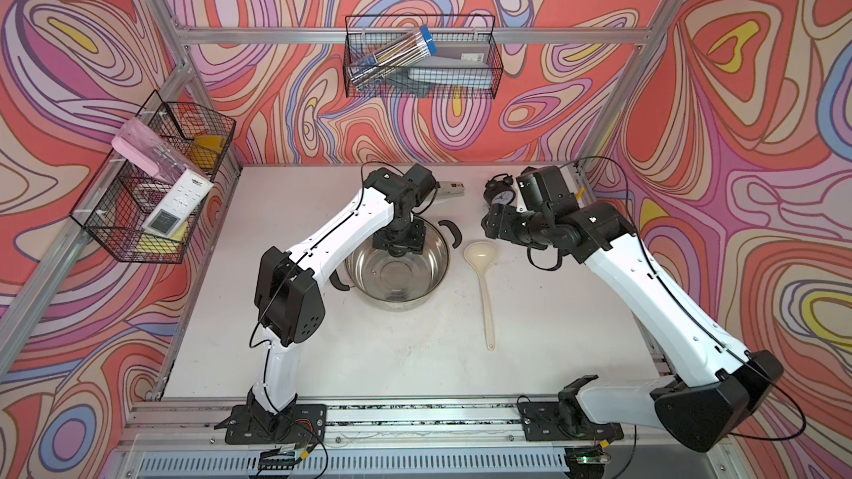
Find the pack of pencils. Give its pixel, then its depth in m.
(419, 45), 0.790 m
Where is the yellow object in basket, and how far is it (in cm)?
(204, 151), 79.0 cm
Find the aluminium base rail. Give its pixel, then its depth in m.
(398, 436), 0.737 m
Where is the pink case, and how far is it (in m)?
(161, 156), 0.734 m
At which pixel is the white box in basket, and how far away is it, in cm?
(462, 63), 90.0 cm
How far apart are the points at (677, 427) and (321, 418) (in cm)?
60.8
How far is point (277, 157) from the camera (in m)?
1.24
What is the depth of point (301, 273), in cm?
49.1
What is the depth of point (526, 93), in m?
1.07
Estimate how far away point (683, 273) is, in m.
0.83
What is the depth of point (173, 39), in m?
0.89
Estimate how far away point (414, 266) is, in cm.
98.6
